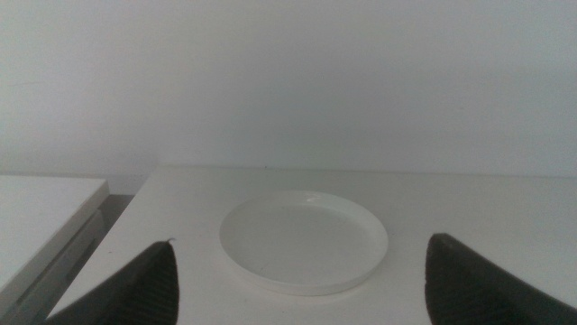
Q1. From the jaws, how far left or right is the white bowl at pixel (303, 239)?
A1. Right: 14 mm

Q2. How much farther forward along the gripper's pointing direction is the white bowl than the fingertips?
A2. Around 317 mm

